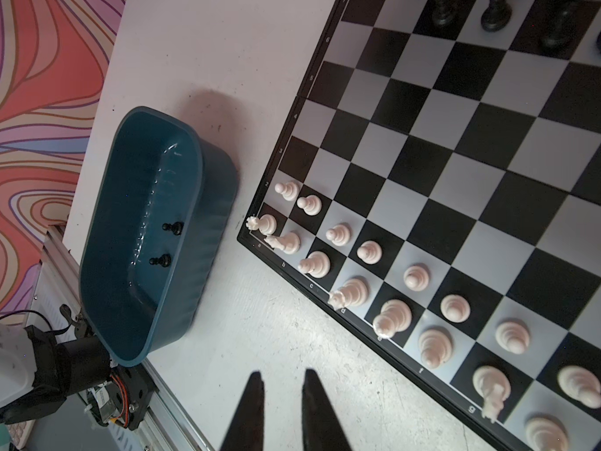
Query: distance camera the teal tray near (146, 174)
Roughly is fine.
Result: 39 centimetres
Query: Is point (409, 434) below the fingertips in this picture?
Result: yes
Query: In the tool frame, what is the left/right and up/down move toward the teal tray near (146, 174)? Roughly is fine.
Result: 17 centimetres to the left, 4 centimetres down
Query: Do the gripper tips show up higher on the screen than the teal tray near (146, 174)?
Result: no
